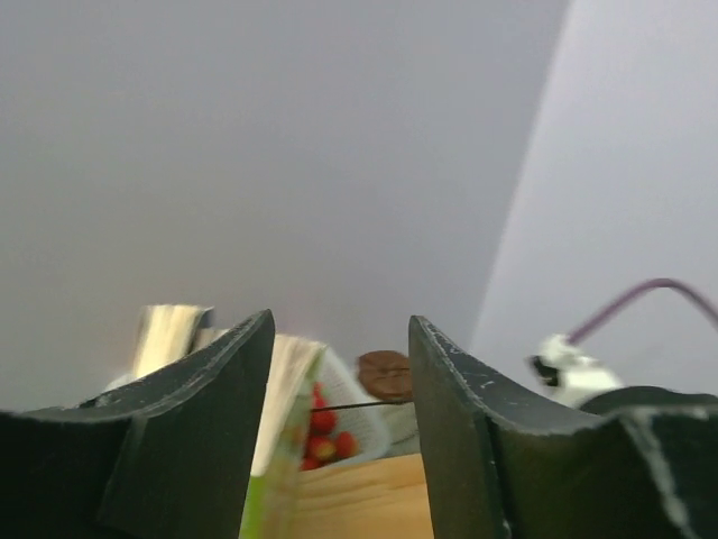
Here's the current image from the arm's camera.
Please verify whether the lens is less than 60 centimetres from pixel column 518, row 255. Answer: No
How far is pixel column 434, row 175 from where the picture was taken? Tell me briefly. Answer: 70.1 centimetres from the camera.
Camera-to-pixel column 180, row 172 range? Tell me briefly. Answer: The depth is 53.6 centimetres.
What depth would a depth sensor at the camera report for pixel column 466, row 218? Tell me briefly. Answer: It's 77.2 centimetres away.
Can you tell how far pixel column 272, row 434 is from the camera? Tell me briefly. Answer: Somewhere near 26.8 centimetres.
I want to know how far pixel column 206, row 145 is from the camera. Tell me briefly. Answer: Pixel column 206, row 145 sits about 53.6 centimetres away.
